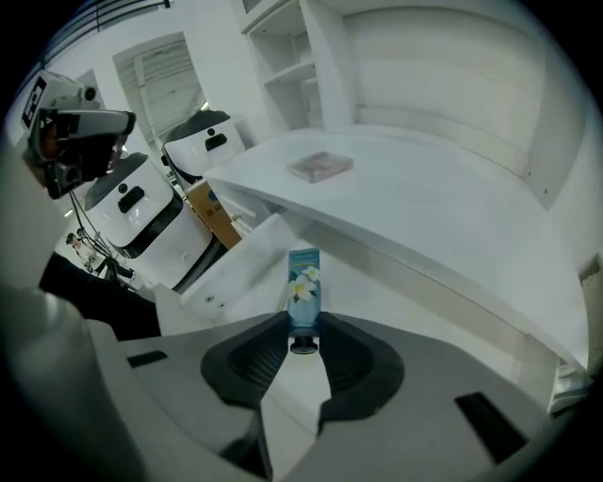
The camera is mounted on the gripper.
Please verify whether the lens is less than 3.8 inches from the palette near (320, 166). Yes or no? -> No.
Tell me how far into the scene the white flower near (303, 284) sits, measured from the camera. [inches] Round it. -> 4
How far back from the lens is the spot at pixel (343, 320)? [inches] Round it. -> 4
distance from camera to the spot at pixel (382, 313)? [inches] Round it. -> 7
